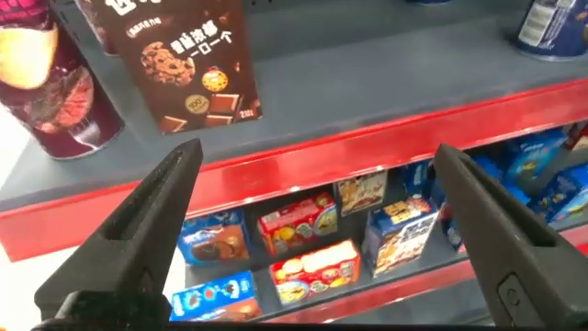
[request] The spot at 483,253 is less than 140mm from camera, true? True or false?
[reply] true
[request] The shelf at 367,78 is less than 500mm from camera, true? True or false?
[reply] true
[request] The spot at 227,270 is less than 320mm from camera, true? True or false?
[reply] false
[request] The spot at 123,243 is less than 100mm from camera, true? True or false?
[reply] true
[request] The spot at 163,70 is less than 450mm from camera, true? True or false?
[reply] true
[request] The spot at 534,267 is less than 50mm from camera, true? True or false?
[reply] false
